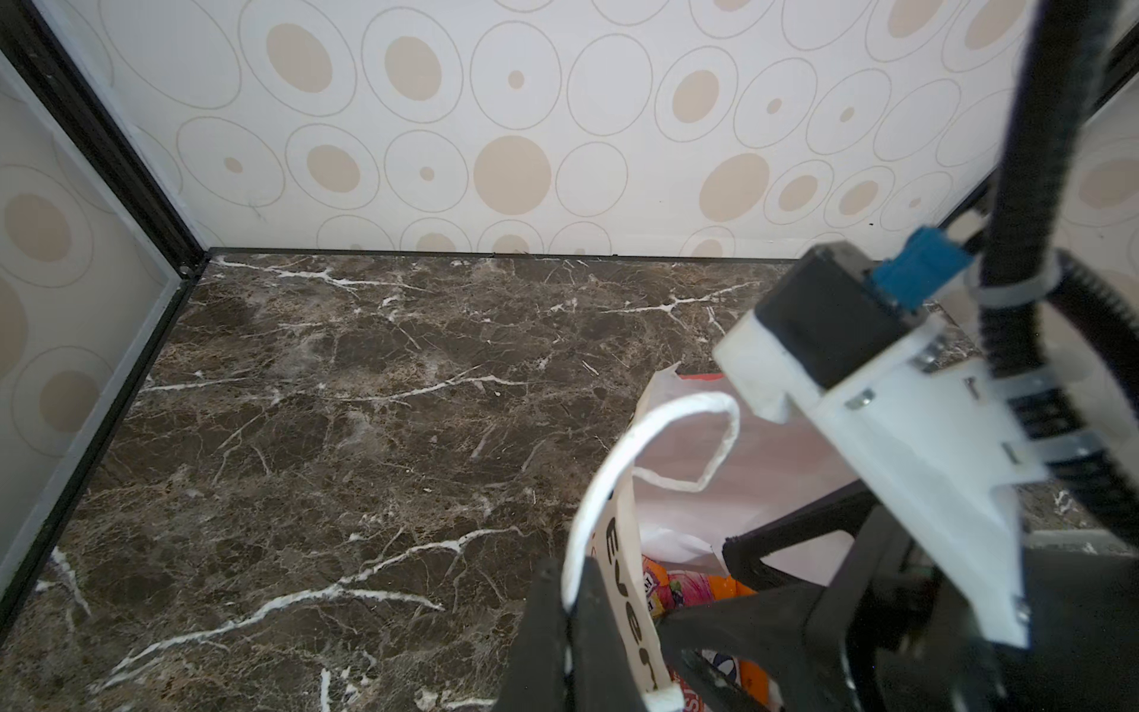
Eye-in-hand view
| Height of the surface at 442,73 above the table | 20.6 cm |
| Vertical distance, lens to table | 39.5 cm |
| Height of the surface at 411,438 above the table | 0.0 cm |
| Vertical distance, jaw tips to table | 29.0 cm |
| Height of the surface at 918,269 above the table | 34.2 cm |
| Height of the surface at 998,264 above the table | 35.2 cm |
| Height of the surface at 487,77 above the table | 20.5 cm |
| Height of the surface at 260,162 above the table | 10.0 cm |
